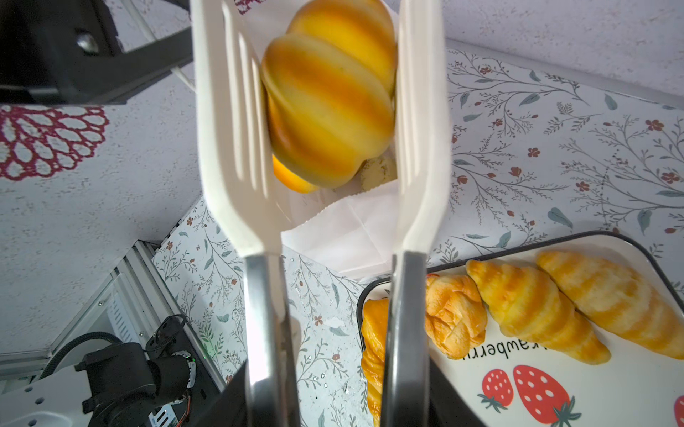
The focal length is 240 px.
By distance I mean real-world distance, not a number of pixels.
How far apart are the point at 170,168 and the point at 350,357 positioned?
0.524m

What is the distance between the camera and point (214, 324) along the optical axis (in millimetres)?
426

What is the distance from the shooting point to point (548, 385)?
0.273 meters

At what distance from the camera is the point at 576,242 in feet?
0.982

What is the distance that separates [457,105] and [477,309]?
326 mm

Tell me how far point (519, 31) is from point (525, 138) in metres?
0.196

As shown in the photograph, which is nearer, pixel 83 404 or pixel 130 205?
pixel 83 404

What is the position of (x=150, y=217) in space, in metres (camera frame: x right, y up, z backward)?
(-0.440, -0.022, -0.556)

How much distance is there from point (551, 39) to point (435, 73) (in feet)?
1.741

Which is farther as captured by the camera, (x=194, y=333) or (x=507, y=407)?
(x=194, y=333)

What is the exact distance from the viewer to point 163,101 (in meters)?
0.466

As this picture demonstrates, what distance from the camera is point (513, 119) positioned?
15.48 inches

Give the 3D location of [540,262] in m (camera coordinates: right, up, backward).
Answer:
(0.248, -0.063, -0.295)

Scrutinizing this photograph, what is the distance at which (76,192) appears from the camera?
0.435 m

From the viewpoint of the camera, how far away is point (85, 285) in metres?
0.519

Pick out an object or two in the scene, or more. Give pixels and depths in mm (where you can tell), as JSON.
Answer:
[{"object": "knotted pastry", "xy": [453, 317], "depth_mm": 289}, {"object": "round striped roll", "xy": [330, 107]}]

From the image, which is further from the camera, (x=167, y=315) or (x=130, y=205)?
(x=130, y=205)

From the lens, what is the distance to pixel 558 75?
401 mm
